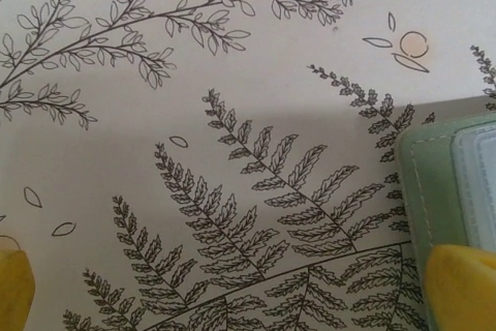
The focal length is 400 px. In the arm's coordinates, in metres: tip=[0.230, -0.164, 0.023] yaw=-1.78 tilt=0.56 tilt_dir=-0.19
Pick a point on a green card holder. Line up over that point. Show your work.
Green card holder: at (424, 148)
Where the gripper would land: (230, 254)
Gap right in the image ~ 0.049 m
Gap up in the image ~ 0.027 m
Image right, in the arm's axes = (cos(yaw), sin(yaw)) = (cos(-1.78), sin(-1.78)) = (-0.208, -0.978)
Image up, in the arm's axes = (-sin(yaw), cos(yaw)) = (0.978, -0.208)
Move = gap right * image right + gap up * image up = 0.049 * (-0.208, -0.978) + 0.027 * (0.978, -0.208) = (0.016, -0.054) m
Target = tip + move = (0.230, -0.164) + (0.016, -0.054) = (0.246, -0.218) m
Length of the move = sqrt(0.016**2 + (-0.054)**2) = 0.056 m
Lined up before the move (within 0.02 m)? 0.056 >= 0.02, so no
